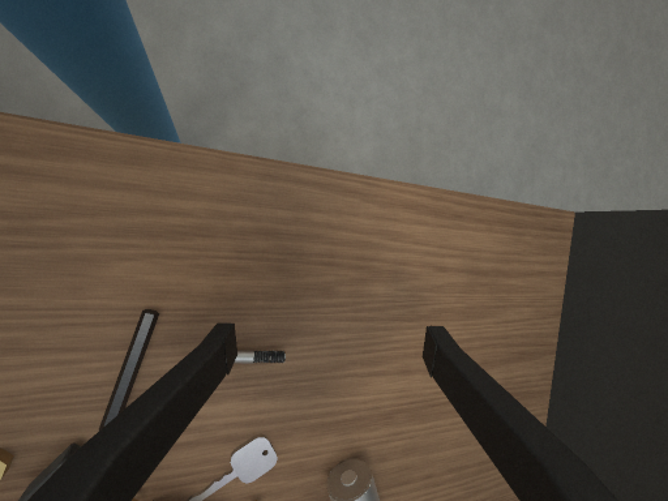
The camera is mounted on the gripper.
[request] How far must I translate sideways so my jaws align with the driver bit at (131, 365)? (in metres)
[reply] Left: 0.110 metres.
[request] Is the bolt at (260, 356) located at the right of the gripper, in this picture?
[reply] No.
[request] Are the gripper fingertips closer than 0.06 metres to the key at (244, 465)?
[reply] No.
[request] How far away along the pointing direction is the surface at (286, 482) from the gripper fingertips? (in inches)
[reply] 0.8 inches.
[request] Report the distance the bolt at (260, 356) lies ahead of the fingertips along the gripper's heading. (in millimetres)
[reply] 31 millimetres.
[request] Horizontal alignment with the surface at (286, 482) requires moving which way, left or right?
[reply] Left.
